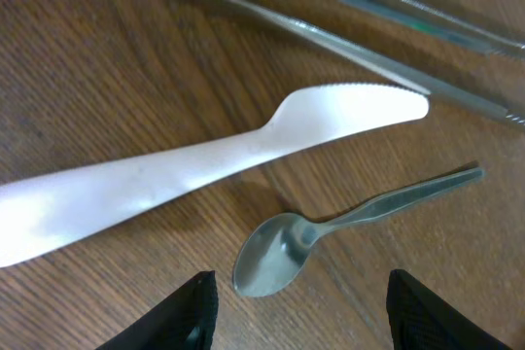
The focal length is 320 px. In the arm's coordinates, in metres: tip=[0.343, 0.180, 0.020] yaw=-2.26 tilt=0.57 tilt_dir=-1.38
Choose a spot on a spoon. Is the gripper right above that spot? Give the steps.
Spoon: at (276, 251)
Going straight down, the gripper lands at: (272, 260)
Error right in the image ≈ 0.001 m
Error up in the image ≈ 0.003 m
Image right, in the arm's axes = (cos(yaw), sin(yaw)) = (cos(-2.26), sin(-2.26)) = (-0.636, -0.772)
Image up, in the arm's axes = (-sin(yaw), cos(yaw)) = (0.772, -0.636)
Move = error right × image right + error up × image up = 0.001 × (-0.636, -0.772) + 0.003 × (0.772, -0.636) = (0.002, -0.003) m
New position = tip + move = (0.343, 0.180) + (0.002, -0.003) = (0.345, 0.177) m
Distance to move = √(0.002² + (-0.003)²) = 0.004 m
Lined up (within 0.02 m)? 0.004 < 0.02, so yes
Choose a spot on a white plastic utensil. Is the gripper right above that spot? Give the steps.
White plastic utensil: at (53, 208)
Going straight down, the gripper lands at: (272, 260)
Error right in the image ≈ -0.070 m
Error up in the image ≈ 0.022 m
Image right, in the arm's axes = (cos(yaw), sin(yaw)) = (cos(-2.26), sin(-2.26)) = (-0.636, -0.772)
Image up, in the arm's axes = (-sin(yaw), cos(yaw)) = (0.772, -0.636)
Move = error right × image right + error up × image up = -0.070 × (-0.636, -0.772) + 0.022 × (0.772, -0.636) = (0.062, 0.040) m
New position = tip + move = (0.343, 0.180) + (0.062, 0.040) = (0.405, 0.220) m
Distance to move = √(0.062² + 0.040²) = 0.074 m
Lined up (within 0.02 m)? 0.074 ≥ 0.02, so no
